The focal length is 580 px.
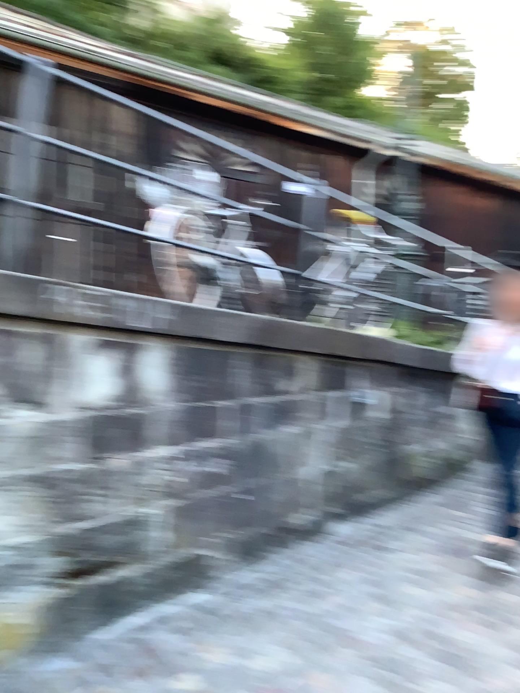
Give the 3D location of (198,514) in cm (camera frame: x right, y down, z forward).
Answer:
(-33, 94, 309)

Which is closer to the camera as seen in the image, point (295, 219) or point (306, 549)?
point (306, 549)

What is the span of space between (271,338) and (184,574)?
4.54ft

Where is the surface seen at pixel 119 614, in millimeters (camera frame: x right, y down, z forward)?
(-667, 1315, 2746)

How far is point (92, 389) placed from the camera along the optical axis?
2625mm

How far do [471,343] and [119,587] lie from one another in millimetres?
2459

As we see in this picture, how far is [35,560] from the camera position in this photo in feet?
8.00

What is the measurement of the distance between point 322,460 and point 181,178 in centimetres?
205

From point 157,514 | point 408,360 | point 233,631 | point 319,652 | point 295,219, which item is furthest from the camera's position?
point 408,360

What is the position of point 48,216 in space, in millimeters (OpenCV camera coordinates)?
(-975, -568, 2670)

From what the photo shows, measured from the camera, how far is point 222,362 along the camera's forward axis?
10.5ft

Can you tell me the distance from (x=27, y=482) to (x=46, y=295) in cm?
78

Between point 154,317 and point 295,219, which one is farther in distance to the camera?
point 295,219

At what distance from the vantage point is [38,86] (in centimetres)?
252

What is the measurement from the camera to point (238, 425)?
10.8 feet

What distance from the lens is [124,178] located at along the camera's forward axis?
9.51 feet

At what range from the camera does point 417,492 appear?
14.7 ft

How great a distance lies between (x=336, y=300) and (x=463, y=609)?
239 cm

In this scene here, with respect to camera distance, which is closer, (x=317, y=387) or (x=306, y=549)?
(x=306, y=549)

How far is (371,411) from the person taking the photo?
427 cm

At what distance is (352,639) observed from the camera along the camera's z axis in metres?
2.58

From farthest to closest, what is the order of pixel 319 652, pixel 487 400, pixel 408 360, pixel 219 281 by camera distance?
pixel 408 360, pixel 219 281, pixel 487 400, pixel 319 652

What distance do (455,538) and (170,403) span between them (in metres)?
2.09
